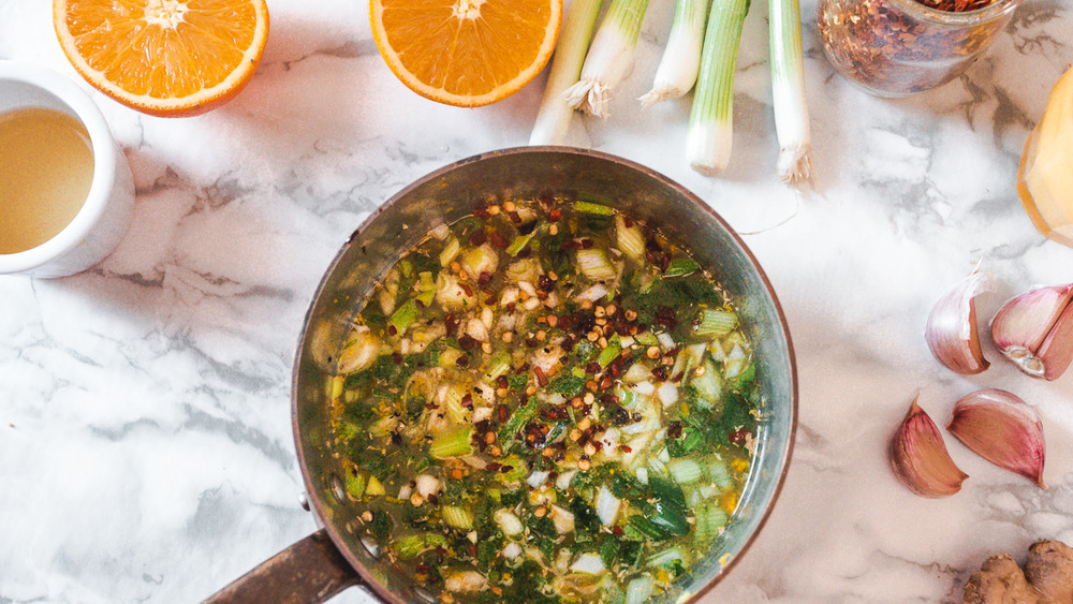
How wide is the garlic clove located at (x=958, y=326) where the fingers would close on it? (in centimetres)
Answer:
1.6 cm
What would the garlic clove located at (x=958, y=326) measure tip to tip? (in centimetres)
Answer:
3.1 cm
